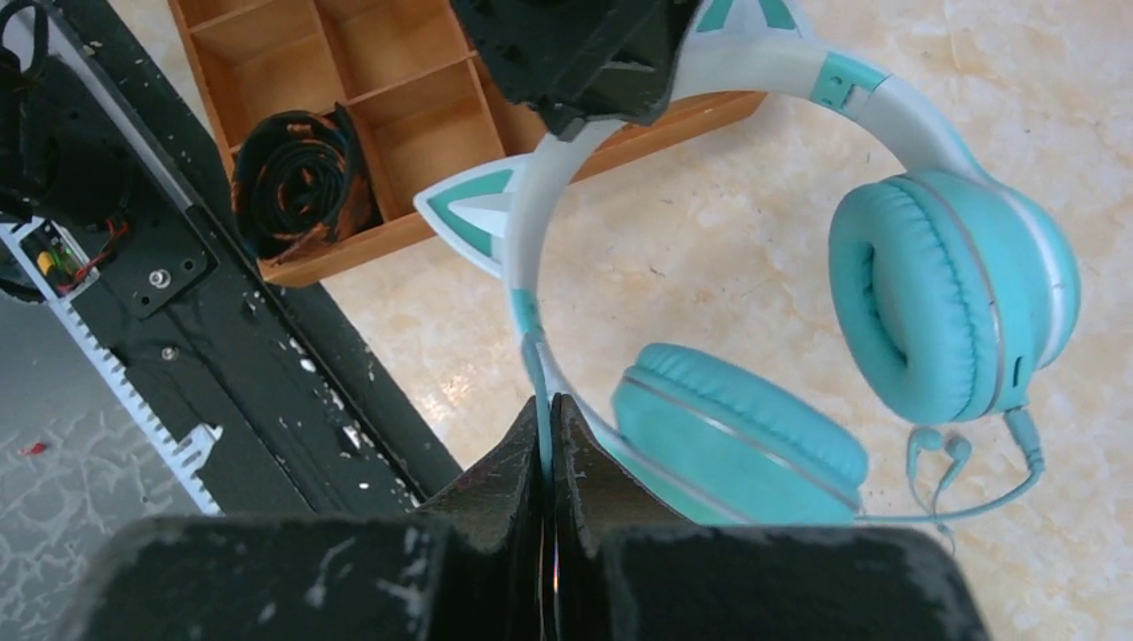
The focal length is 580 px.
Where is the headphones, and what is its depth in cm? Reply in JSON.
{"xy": [954, 270], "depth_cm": 16.8}
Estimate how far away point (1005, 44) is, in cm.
39.9
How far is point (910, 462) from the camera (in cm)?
39.4
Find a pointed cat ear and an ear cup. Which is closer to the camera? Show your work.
Pointed cat ear: at (461, 206), depth ≈ 23.1 cm
Ear cup: at (780, 481), depth ≈ 16.6 cm
Comparison: 16.6 < 23.1
Closer: ear cup
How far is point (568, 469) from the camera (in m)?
0.09
